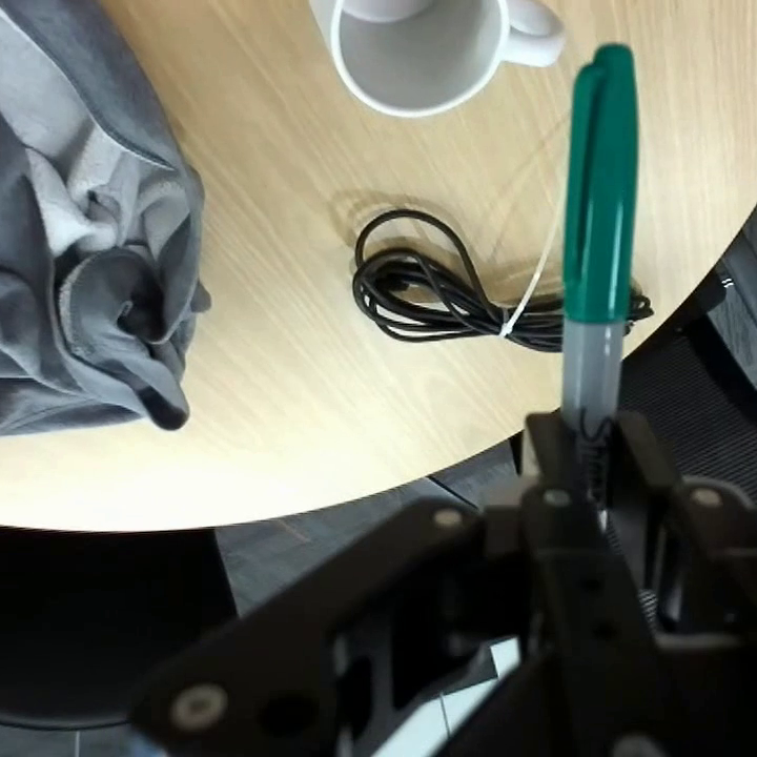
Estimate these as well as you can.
What would you say the width of the green cap is (cm)? Reply in plain English.
Around 1.3cm, I'd say.
Estimate the distance that separates the mug at column 421, row 50 and the green cap at column 602, row 148. (in cm) Reply in plain English.
It comes to 31.8cm.
Roughly how long would you say the green cap is (cm)? Reply in plain English.
Around 5.2cm, longest side.
